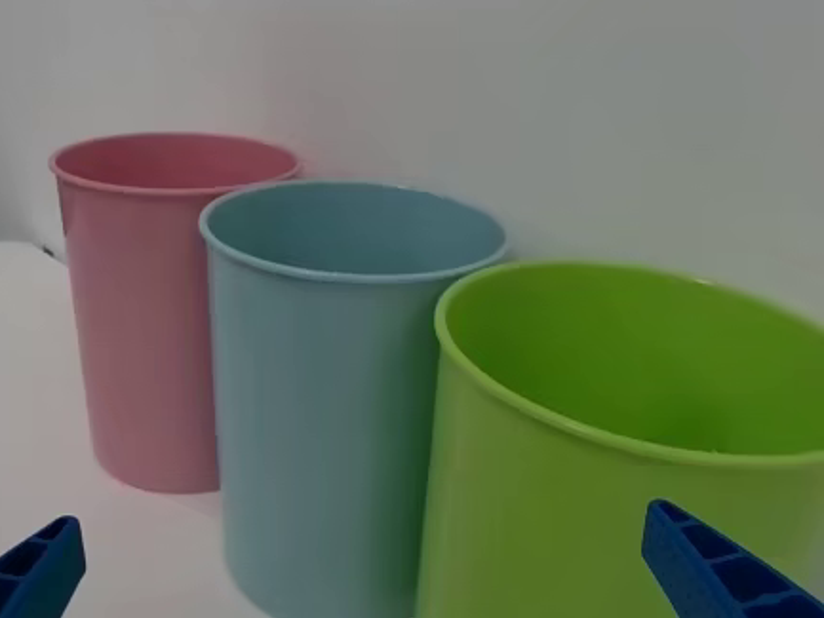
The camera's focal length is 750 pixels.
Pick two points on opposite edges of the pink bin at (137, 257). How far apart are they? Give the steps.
Physical size: about 25.2 cm
Edges: (99, 459), (182, 133)
Size in the image = sqrt((182 - 99)^2 + (459 - 133)^2) = 336 px
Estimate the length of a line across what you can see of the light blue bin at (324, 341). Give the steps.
Physical size: about 26.1 cm
Edges: (258, 603), (365, 183)
Size in the image = sqrt((365 - 258)^2 + (603 - 183)^2) = 433 px
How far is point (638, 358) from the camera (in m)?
0.367
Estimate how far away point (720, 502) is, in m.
0.224
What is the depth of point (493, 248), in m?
0.408
